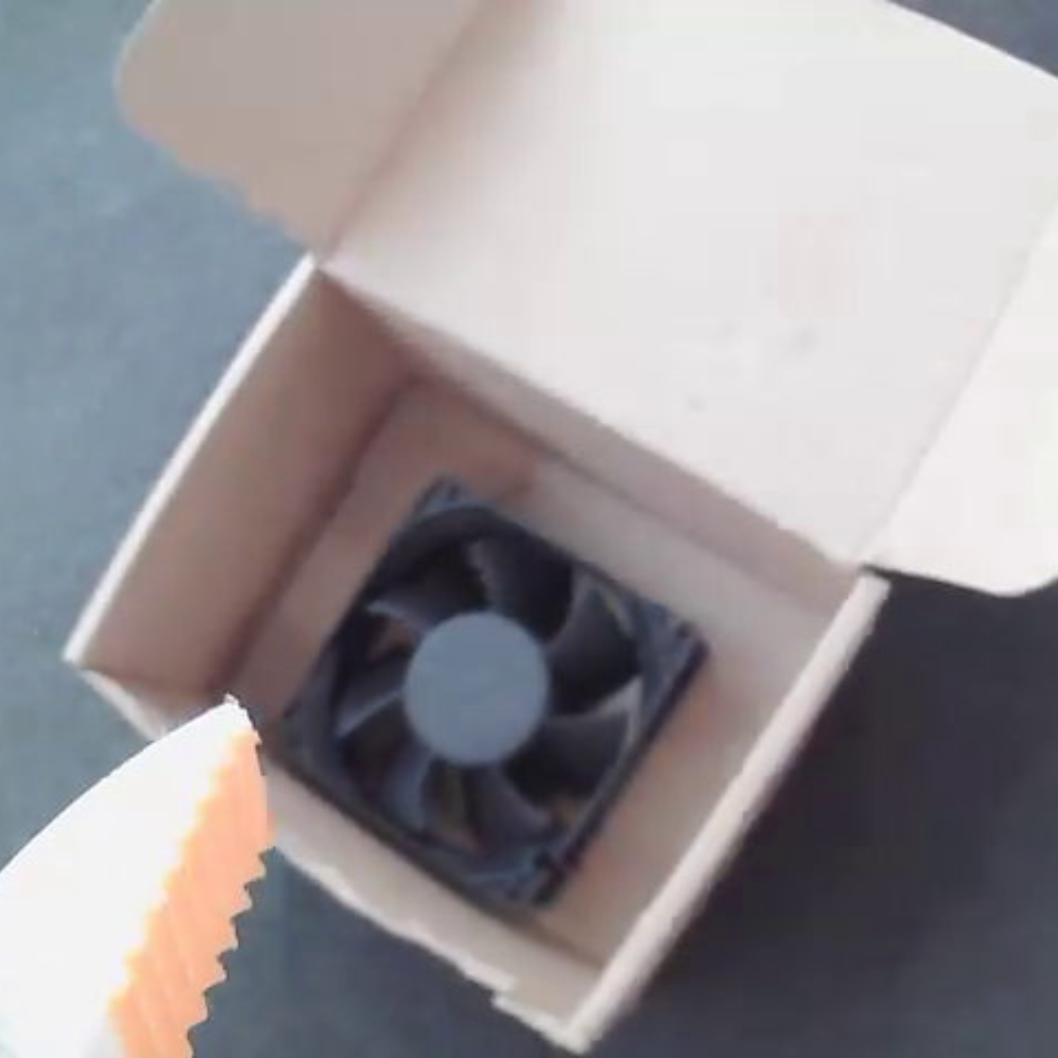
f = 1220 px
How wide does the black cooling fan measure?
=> 3.7in.
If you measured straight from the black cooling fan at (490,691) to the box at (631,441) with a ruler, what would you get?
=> 3.5in.
